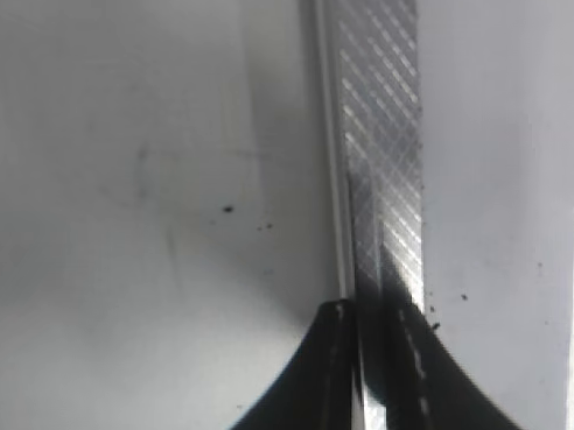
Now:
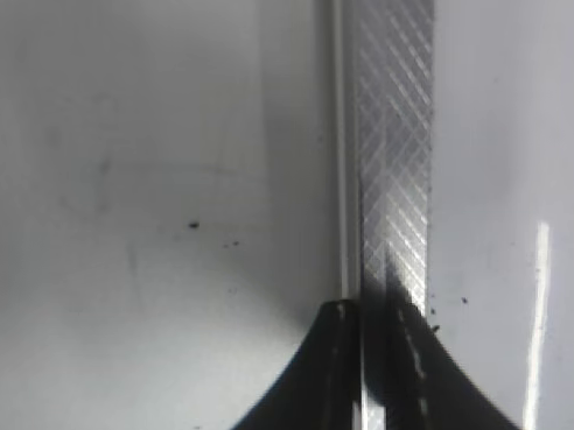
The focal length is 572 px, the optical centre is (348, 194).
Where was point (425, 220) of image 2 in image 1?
[419, 218]
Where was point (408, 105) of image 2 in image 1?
[395, 104]
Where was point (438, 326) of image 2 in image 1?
[437, 324]
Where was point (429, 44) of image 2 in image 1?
[413, 42]
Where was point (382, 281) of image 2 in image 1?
[377, 281]
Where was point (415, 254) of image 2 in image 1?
[411, 253]
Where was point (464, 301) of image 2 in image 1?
[464, 297]
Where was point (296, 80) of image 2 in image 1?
[284, 85]
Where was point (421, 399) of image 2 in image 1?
on the gripper
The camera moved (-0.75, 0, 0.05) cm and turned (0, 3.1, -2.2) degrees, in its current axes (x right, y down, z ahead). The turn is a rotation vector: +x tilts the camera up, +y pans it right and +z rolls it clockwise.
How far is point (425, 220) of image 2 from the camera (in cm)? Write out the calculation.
Same point in image 1: (419, 218)
Lens distortion: small
With the camera's turn undone = (419, 218) rotated by (0, -3.1, 2.2) degrees = (387, 220)
Disparity in x = 387 - 425 = -38 px
Pixels from centre = 387 - 348 = 39 px
Depth = (focal length * move right - pixels from centre * move ahead) / disparity = (572 * (-0.75) - 39 * 0.05) / (-38) = (-429 - 1.95) / (-38) = -430.95 / (-38) = 11.3 cm
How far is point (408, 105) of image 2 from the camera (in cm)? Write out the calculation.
Same point in image 1: (395, 104)
Lens distortion: small
With the camera's turn undone = (395, 104) rotated by (0, -3.1, 2.2) degrees = (367, 106)
Disparity in x = 367 - 408 = -41 px
Pixels from centre = 367 - 348 = 19 px
Depth = (focal length * move right - pixels from centre * move ahead) / disparity = (572 * (-0.75) - 19 * 0.05) / (-41) = (-429 - 0.95) / (-41) = -429.95 / (-41) = 10.5 cm
